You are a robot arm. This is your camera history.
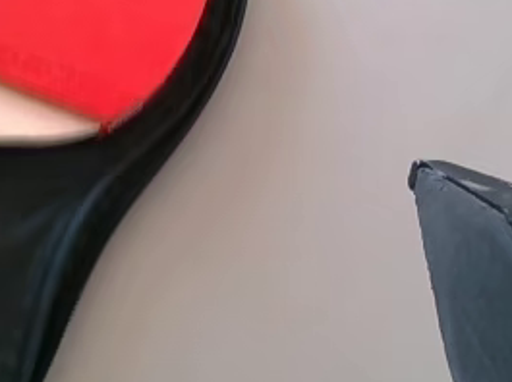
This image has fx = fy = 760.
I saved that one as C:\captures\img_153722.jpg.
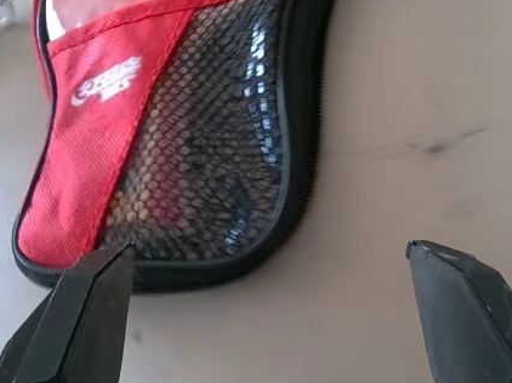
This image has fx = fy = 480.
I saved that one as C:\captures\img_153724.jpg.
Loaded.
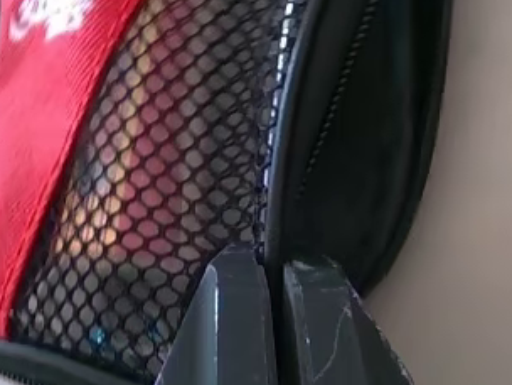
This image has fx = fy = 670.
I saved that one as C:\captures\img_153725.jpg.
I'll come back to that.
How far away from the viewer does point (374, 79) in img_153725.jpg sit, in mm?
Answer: 131 millimetres.
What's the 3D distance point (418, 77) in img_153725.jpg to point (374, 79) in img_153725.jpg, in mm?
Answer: 8 millimetres.
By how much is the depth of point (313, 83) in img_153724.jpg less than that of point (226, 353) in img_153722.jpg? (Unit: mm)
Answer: 54 millimetres.
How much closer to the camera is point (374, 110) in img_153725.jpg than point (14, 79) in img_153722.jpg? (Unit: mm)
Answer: 94 millimetres.
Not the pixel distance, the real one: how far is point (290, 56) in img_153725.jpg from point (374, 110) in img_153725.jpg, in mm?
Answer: 22 millimetres.
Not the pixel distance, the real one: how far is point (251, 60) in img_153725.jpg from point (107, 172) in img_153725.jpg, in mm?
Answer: 34 millimetres.
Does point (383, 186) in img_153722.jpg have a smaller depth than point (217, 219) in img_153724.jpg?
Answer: No.
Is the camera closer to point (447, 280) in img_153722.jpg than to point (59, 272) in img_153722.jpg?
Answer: Yes.
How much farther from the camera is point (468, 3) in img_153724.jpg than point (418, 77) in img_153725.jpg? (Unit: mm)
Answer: 47 millimetres.
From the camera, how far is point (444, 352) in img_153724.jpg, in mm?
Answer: 99 millimetres.
